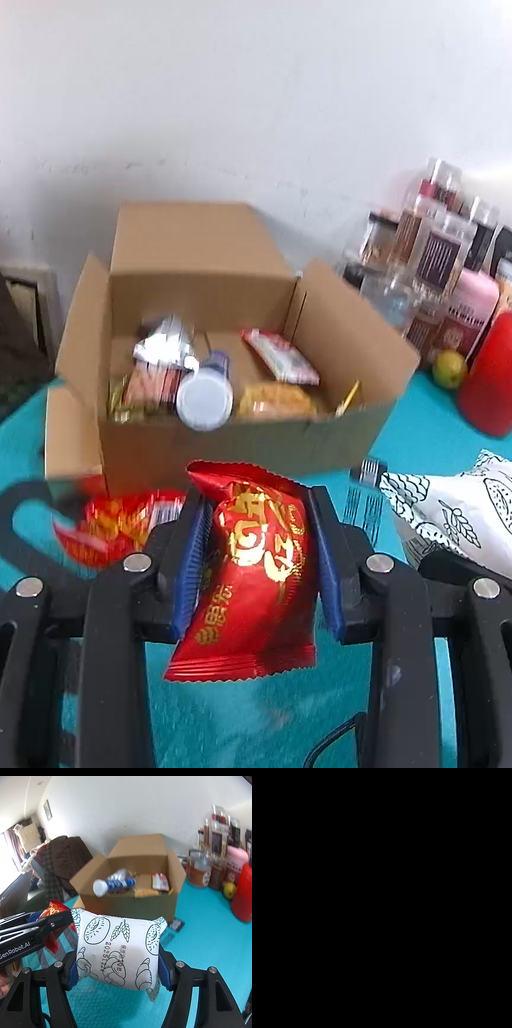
(1) Estimate the distance that separates pixel 32,831 and the white-capped tube @ 114,884.
Solution: 301.6 centimeters
(2) What's the distance to pixel 183,872 from the camera position?
Solution: 21.5 centimeters
(3) Out of the white-capped tube @ 114,884 and pixel 110,944, which one is the farther away?
Solution: the white-capped tube @ 114,884
(4) Between pixel 32,831 and pixel 148,1001, which is at greater depth?
Solution: pixel 32,831
(5) So how far away from us is pixel 175,903 in this picture?
Solution: 23.7 centimeters
(6) Give me the range from the camera to pixel 31,829.
Solution: 169.3 centimeters
(7) What's the depth to pixel 186,844?
Solution: 47.1 centimeters
(8) What is the true 3D distance from pixel 183,872 to pixel 148,1001?
Solution: 24.7 centimeters
